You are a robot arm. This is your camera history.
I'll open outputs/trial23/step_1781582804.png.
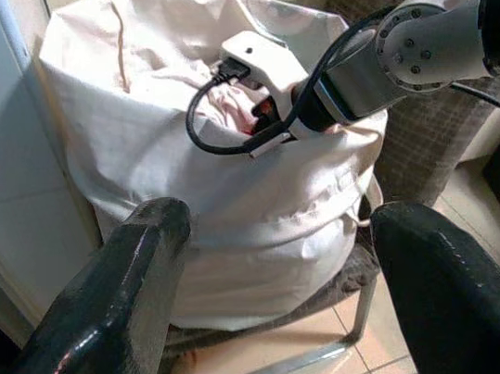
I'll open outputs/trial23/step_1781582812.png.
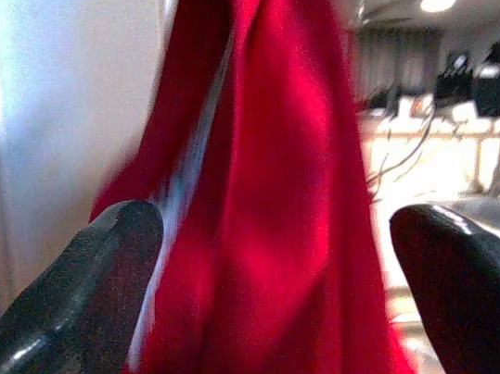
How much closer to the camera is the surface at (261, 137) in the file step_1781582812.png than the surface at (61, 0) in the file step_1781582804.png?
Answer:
15 in
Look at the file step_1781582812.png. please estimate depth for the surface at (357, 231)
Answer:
Approx. 4 in
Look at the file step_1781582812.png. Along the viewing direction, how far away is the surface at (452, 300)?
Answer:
Approx. 3 in
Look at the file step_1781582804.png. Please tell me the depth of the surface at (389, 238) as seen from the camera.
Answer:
Approx. 4 in
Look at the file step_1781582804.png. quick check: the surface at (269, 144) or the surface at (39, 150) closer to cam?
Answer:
The surface at (269, 144)
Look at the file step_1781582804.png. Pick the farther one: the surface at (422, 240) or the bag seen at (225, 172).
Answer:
The bag seen at (225, 172)
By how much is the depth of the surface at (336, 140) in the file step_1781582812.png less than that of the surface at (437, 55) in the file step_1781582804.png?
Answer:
4 in
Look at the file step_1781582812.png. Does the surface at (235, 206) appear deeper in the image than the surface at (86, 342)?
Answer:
Yes
